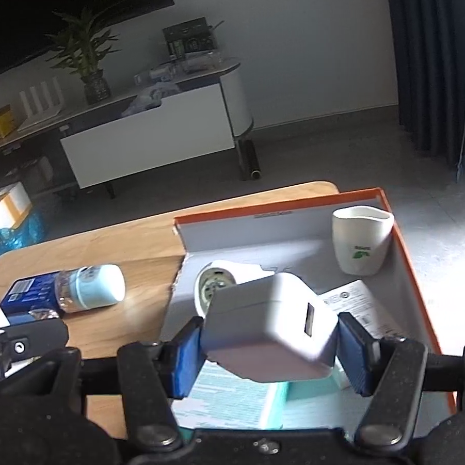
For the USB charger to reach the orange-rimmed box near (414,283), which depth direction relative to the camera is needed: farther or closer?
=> Farther
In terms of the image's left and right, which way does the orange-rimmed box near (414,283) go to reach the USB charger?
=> Left
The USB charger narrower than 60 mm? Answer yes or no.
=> Yes
